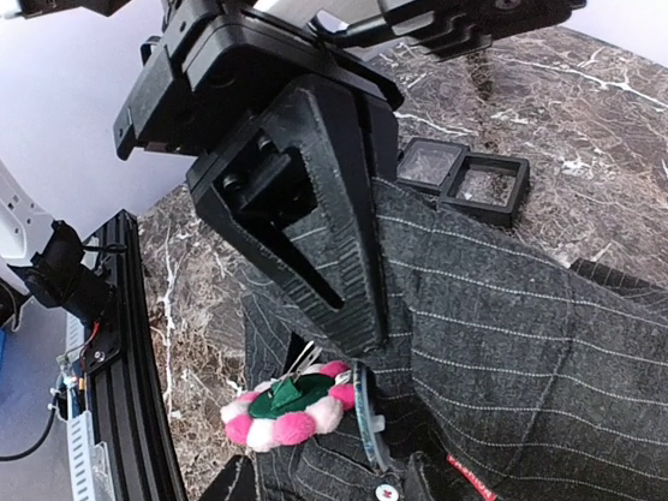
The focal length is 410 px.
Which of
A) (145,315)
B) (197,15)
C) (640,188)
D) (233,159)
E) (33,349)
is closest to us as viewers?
(197,15)

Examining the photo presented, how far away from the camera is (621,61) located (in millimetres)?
401

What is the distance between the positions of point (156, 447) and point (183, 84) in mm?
350

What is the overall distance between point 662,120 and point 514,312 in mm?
412

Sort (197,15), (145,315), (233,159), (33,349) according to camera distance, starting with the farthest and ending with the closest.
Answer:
(33,349) > (145,315) > (233,159) > (197,15)

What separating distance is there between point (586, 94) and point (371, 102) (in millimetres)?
404

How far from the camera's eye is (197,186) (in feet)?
0.461

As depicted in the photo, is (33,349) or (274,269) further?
(33,349)

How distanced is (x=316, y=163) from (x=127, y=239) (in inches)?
21.65

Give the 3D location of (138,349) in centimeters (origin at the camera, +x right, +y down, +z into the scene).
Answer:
(-22.1, 11.0, 42.1)

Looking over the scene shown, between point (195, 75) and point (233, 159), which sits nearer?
point (195, 75)

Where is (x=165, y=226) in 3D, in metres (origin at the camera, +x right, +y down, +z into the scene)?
(-0.240, -0.035, 0.553)

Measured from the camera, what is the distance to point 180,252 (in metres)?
0.499

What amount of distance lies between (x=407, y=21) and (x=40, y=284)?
0.448 metres

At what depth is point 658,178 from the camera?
0.295 m

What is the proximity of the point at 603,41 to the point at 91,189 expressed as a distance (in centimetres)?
81.1

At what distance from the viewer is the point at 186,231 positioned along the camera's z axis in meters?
0.522

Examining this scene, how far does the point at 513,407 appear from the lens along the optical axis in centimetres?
9.7

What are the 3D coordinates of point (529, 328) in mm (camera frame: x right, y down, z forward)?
(50, 19, 95)

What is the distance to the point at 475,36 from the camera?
108mm

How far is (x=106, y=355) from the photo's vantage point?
423mm

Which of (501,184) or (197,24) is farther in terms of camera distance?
(501,184)

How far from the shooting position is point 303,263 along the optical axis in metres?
0.130
